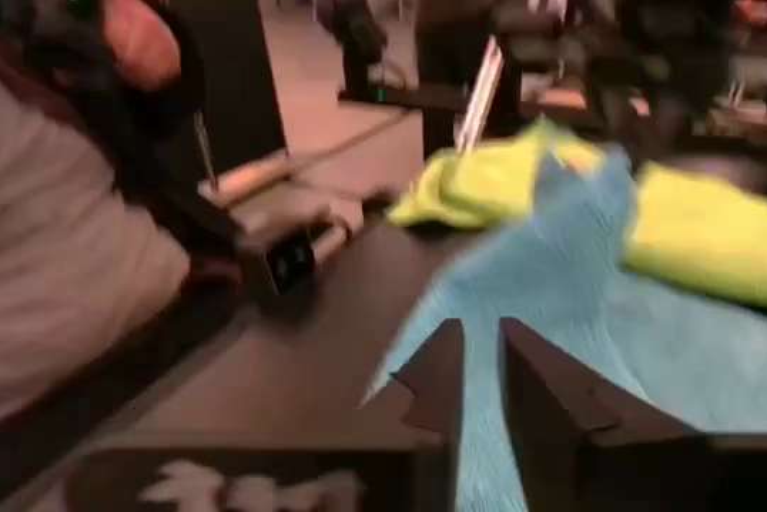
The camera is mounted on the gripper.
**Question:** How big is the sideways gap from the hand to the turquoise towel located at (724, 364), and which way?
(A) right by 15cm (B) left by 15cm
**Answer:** A

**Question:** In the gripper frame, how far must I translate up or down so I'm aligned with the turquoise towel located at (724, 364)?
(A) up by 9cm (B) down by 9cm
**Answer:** B

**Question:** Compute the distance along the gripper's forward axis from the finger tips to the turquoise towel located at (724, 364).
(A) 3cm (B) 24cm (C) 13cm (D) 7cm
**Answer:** C

